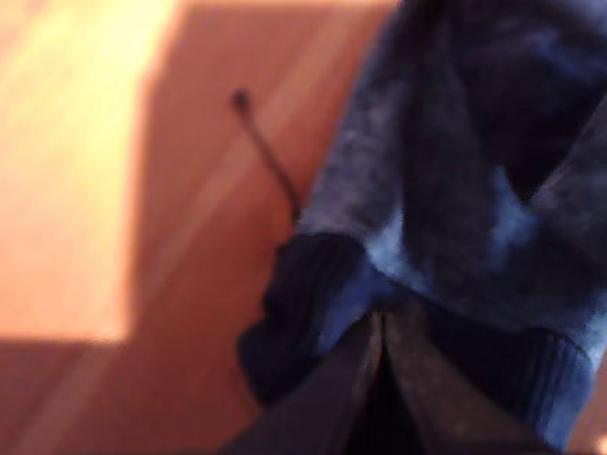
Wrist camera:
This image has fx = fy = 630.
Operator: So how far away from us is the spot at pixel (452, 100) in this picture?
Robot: Approx. 13.4 centimetres
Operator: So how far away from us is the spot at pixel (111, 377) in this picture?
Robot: Approx. 13.4 centimetres
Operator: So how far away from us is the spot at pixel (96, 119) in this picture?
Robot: Approx. 13.9 centimetres
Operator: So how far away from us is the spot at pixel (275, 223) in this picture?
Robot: Approx. 14.1 centimetres
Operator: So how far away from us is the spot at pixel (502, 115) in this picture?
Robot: Approx. 12.4 centimetres
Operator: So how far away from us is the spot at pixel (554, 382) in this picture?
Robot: Approx. 12.4 centimetres
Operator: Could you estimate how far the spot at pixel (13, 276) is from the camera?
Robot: Approx. 13.4 centimetres
